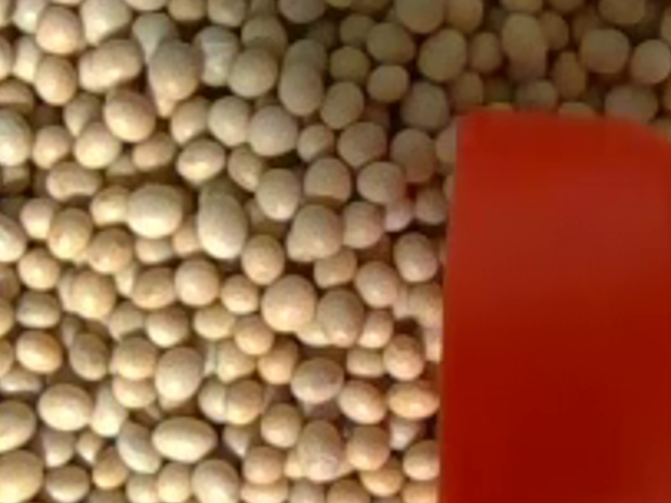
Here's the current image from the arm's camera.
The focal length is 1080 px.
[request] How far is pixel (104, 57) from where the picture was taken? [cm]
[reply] approximately 14.7 centimeters
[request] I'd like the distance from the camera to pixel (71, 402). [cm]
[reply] approximately 15.0 centimeters
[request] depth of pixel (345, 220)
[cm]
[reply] approximately 15.2 centimeters
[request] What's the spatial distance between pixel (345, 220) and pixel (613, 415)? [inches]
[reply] approximately 2.5 inches
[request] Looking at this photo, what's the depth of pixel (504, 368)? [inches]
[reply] approximately 3.8 inches
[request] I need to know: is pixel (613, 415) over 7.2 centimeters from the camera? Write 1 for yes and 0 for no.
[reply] 1
